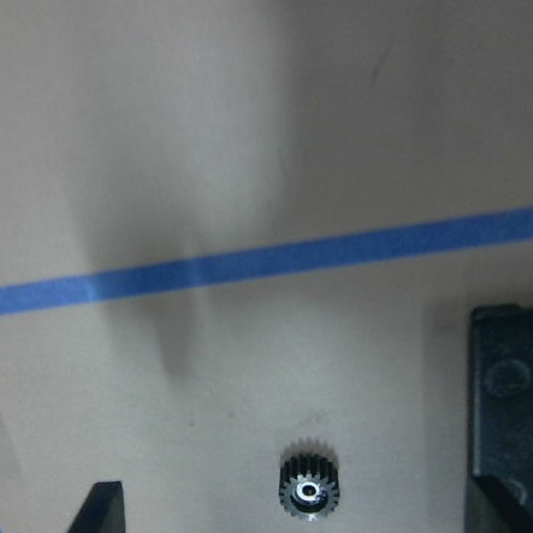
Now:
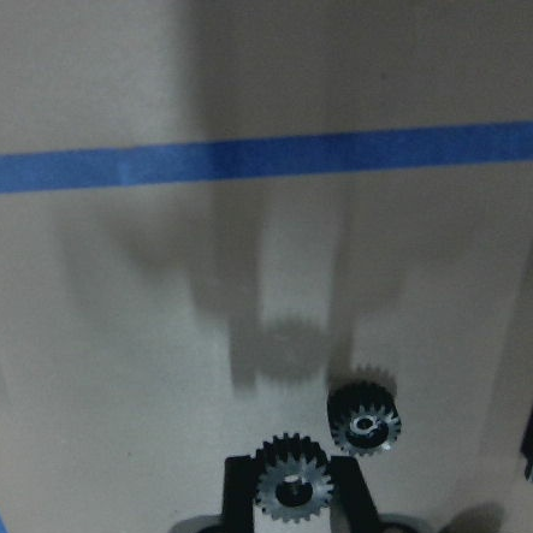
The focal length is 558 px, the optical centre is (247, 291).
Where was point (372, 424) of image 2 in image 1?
[316, 490]
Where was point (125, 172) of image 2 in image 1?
[92, 293]
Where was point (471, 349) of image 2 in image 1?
[395, 419]
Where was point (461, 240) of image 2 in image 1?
[361, 326]
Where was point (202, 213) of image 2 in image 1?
[152, 319]
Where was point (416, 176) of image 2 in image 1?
[311, 279]
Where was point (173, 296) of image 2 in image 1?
[139, 385]
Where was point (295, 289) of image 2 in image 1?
[234, 374]
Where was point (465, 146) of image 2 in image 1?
[344, 253]
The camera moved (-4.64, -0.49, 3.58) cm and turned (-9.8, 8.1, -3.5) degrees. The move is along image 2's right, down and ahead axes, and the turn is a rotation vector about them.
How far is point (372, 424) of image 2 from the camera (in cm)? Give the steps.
Match in image 1: (316, 490)
Lens distortion: small
With the camera's turn undone = (316, 490) rotated by (9.8, -8.1, 3.5) degrees = (227, 388)
Parallax in x = 227 - 372 = -145 px
Pixels from centre = 227 - 247 = -20 px
Depth = (focal length * move right - pixels from centre * move ahead) / parallax = (558 * (-4.64) - (-20) * 3.58) / (-145) = (-2589.12 - (-71.6)) / (-145) = -2517.52 / (-145) = 17.4 cm
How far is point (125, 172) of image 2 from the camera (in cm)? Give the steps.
Match in image 1: (92, 293)
Lens distortion: small
With the camera's turn undone = (92, 293) rotated by (9.8, -8.1, 3.5) degrees = (3, 181)
Parallax in x = 3 - 125 = -122 px
Pixels from centre = 3 - 247 = -244 px
Depth = (focal length * move right - pixels from centre * move ahead) / parallax = (558 * (-4.64) - (-244) * 3.58) / (-122) = (-2589.12 - (-873.52)) / (-122) = -1715.6 / (-122) = 14.1 cm
